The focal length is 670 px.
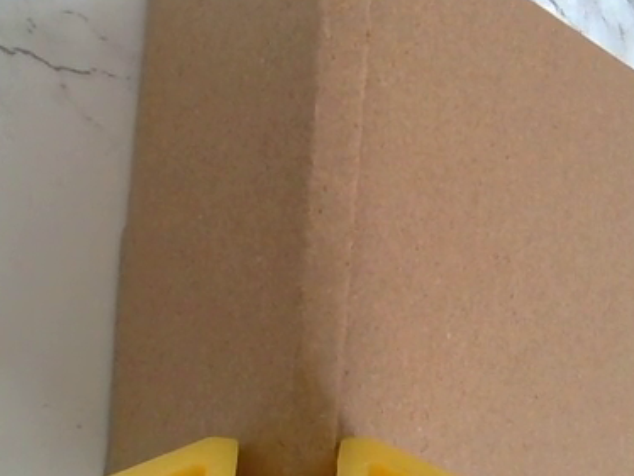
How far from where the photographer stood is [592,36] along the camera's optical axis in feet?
0.874

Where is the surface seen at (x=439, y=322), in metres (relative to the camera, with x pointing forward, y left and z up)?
(0.110, -0.020, -0.014)

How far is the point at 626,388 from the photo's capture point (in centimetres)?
15.6

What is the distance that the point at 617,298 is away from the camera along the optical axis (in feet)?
0.499

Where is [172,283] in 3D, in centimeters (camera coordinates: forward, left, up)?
(10.6, 2.3, -0.7)

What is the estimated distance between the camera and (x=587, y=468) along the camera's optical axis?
14.4cm

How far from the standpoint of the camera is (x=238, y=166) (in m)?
0.096

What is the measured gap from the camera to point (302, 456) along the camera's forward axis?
0.269ft

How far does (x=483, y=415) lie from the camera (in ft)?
0.389

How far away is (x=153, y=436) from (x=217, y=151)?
4.7 centimetres

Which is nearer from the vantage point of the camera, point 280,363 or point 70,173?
point 280,363

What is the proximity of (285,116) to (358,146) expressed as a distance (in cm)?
1.1

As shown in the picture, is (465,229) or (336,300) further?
(465,229)

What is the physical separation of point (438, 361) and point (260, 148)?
46 mm

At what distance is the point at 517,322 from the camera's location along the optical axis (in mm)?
125

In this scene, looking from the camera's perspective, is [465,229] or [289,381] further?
[465,229]

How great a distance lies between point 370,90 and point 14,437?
0.264 ft
